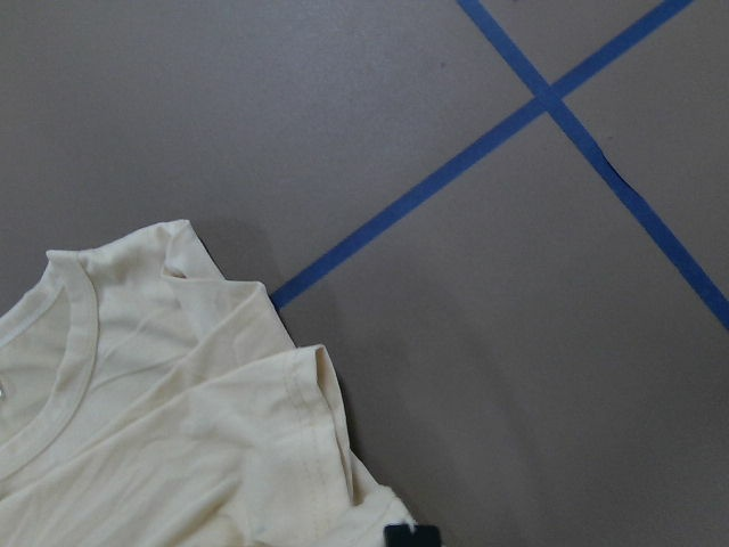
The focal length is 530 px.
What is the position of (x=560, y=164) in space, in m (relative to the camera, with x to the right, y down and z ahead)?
(0.107, -0.059, 0.290)

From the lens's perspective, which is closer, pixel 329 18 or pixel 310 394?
pixel 310 394

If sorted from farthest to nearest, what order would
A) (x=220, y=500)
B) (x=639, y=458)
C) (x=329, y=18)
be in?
(x=329, y=18) > (x=220, y=500) > (x=639, y=458)

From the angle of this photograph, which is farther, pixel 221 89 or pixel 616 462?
pixel 221 89

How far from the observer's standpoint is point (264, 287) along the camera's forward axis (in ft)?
0.939

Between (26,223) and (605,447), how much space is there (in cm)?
36.1

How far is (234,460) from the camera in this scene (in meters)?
0.284

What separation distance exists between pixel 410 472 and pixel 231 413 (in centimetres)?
10.1

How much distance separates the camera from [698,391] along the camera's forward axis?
26.9cm

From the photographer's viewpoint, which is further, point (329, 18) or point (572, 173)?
point (329, 18)

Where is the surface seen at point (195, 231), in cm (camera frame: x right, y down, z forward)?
(-10.1, -2.4, 31.3)

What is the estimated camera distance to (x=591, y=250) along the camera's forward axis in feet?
0.929

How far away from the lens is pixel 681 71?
0.286 meters

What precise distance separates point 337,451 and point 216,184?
0.169 meters

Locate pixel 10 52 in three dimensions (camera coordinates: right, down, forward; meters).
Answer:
(-0.233, -0.143, 0.343)

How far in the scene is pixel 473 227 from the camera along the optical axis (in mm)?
293

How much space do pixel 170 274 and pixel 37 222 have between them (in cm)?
10.6

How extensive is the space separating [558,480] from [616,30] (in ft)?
0.812

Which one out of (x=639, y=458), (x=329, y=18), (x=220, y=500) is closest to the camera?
(x=639, y=458)

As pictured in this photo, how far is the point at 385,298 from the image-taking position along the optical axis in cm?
29.5

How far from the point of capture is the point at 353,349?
294 millimetres

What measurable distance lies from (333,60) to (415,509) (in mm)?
259

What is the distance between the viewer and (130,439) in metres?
0.295
